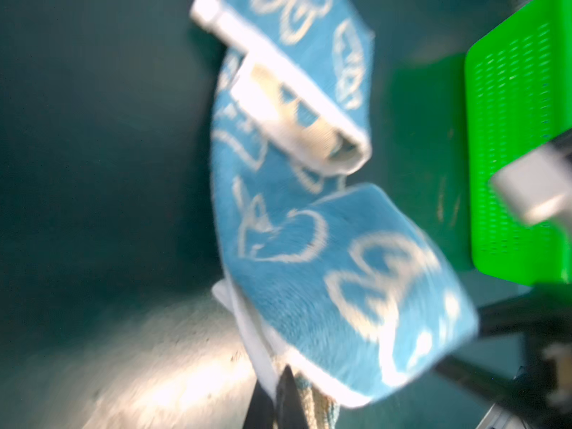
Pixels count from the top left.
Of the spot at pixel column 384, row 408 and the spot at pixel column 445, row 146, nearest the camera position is the spot at pixel column 384, row 408.
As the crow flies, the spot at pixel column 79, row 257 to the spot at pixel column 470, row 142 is 434 millimetres.
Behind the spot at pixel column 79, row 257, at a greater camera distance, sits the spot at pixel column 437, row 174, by 197 millimetres.
